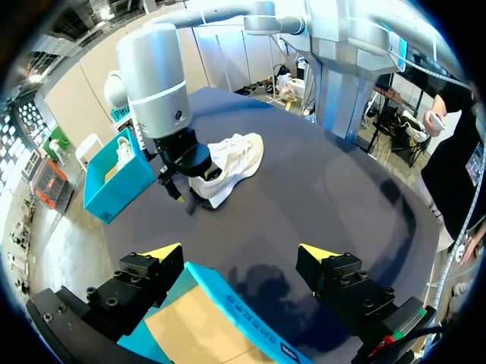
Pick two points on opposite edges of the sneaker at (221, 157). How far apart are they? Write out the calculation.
Actual size ≈ 13.5 cm
Edges: (210, 144), (241, 179)
Apparent size = √((241 − 210)² + (179 − 144)²) = 47 px
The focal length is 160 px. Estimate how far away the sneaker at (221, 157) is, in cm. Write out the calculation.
Depth = focal length × actual size ÷ apparent size = 160 × 13.5 ÷ 47 = 46.0 cm
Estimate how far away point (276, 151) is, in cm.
54.0
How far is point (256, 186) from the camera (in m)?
0.472
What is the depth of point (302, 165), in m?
0.488
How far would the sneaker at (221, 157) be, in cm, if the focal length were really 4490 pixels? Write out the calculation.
Depth = focal length × actual size ÷ apparent size = 4490 × 13.5 ÷ 47 = 1289.7 cm
